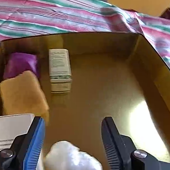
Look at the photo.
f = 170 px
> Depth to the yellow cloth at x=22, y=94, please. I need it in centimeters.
about 21.2 cm
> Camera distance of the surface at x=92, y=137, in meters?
about 0.230 m
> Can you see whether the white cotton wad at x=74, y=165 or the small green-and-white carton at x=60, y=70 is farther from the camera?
the small green-and-white carton
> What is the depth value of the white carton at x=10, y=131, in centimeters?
about 15.9 cm
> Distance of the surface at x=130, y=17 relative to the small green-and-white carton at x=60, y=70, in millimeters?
about 316 mm
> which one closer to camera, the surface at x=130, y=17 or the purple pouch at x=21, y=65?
the purple pouch at x=21, y=65
